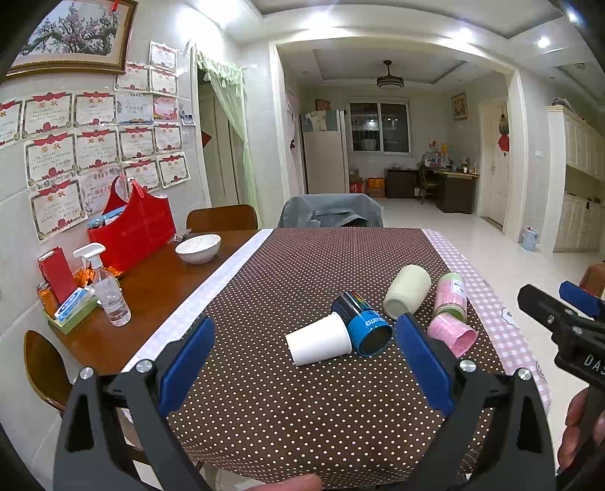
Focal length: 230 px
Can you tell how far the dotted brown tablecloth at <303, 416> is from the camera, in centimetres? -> Approximately 25.5 centimetres
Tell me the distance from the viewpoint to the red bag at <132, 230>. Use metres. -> Approximately 0.754 metres
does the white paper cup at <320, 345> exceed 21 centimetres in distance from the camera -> Yes
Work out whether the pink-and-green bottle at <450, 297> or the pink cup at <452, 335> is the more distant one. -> The pink-and-green bottle
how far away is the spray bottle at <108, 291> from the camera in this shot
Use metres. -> Approximately 0.411 metres
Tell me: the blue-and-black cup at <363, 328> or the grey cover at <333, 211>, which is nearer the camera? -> The blue-and-black cup
